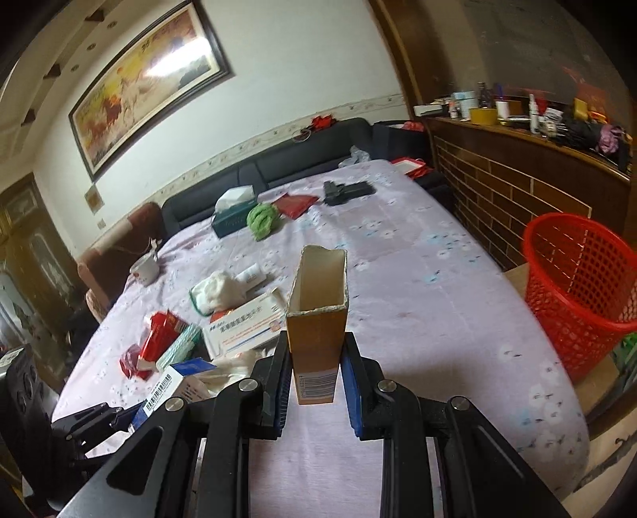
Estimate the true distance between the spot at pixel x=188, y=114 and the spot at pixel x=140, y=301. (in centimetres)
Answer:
177.3 centimetres.
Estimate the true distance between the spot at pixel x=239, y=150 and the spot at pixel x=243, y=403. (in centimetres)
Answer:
199.9 centimetres.
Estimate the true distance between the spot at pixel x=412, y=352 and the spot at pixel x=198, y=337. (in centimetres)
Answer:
24.2 centimetres.
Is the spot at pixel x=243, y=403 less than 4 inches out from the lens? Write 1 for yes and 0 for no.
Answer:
1
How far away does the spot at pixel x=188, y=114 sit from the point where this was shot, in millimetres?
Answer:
1476 millimetres.
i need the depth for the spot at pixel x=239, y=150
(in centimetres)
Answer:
168.9 centimetres.
